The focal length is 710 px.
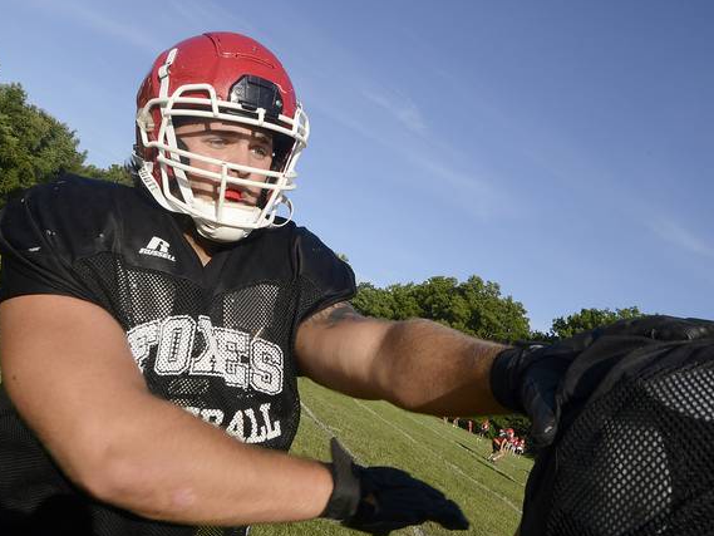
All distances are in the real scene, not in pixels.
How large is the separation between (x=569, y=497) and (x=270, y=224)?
171cm

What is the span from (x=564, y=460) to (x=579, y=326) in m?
62.4

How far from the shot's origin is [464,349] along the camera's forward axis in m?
2.02

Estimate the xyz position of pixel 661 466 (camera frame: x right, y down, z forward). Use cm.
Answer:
(43, 28, 100)

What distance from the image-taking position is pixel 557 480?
1123 mm

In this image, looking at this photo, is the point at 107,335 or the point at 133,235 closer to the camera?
the point at 107,335

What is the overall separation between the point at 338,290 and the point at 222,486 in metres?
1.16

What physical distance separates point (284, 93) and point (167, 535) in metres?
1.63

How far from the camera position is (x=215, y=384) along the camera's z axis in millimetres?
2252

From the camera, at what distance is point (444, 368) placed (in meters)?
2.04

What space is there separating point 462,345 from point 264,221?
0.90m

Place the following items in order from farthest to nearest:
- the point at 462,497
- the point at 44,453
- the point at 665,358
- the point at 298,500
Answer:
1. the point at 462,497
2. the point at 44,453
3. the point at 298,500
4. the point at 665,358

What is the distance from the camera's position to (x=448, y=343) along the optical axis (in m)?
2.12

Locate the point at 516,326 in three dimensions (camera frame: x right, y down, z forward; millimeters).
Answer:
(15970, 5914, 71462)

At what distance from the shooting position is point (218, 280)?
245 cm

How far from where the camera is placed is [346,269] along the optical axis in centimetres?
279

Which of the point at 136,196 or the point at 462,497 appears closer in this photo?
the point at 136,196

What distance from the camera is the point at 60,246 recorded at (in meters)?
2.04

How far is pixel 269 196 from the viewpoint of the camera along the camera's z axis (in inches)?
109

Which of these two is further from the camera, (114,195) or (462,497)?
(462,497)

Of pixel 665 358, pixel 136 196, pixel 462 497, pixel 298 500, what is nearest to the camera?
pixel 665 358

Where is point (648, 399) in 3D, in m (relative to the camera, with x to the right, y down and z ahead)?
(0.43, 0.19, 1.05)

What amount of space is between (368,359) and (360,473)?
0.55 m
